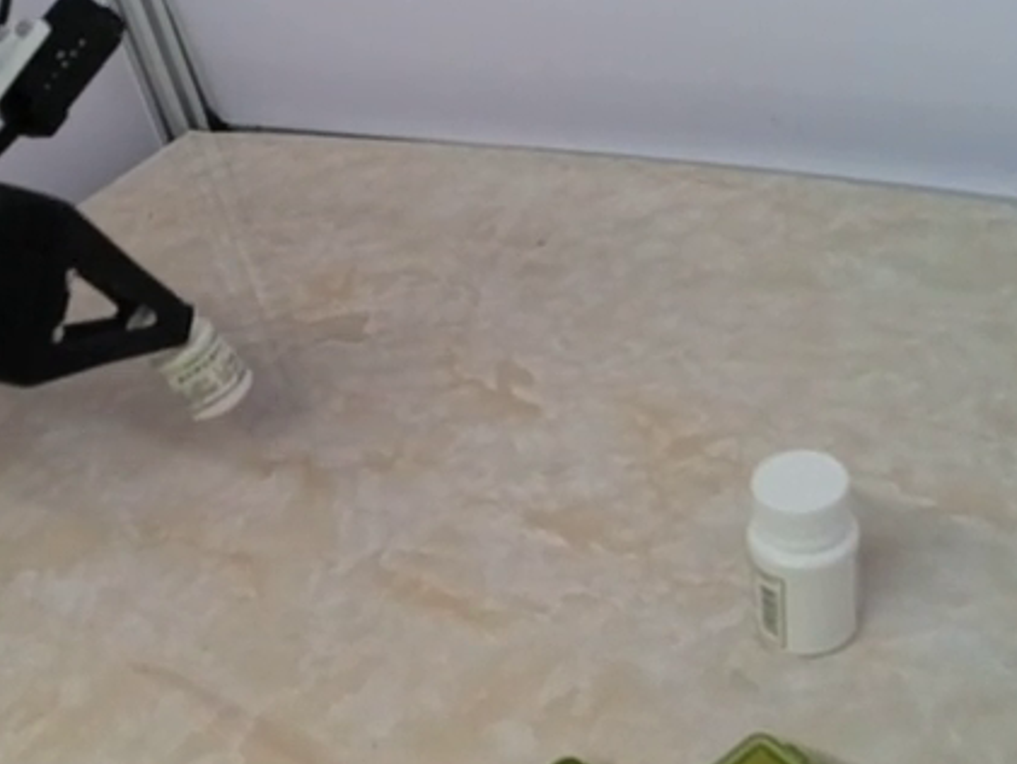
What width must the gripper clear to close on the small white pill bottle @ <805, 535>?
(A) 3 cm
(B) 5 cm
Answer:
A
